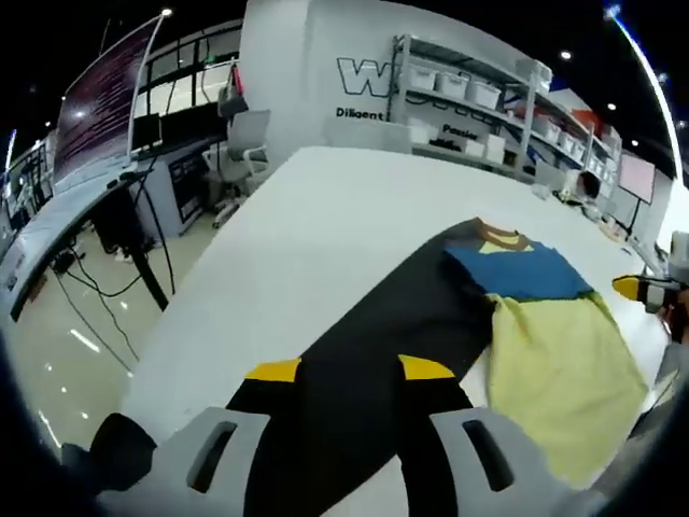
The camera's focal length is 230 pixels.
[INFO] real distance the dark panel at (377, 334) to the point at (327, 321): 4.9cm.
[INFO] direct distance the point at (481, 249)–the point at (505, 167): 243.5cm.
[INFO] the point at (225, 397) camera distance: 12.7cm.
